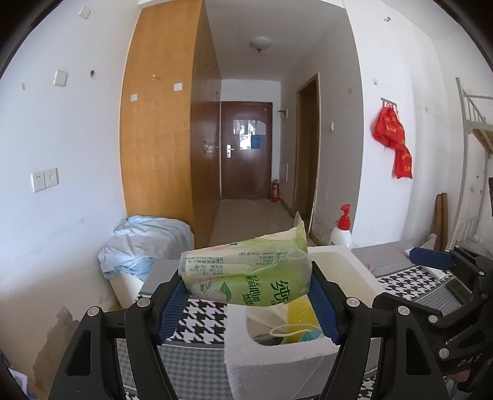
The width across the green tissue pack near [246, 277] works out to 1.5 inches.
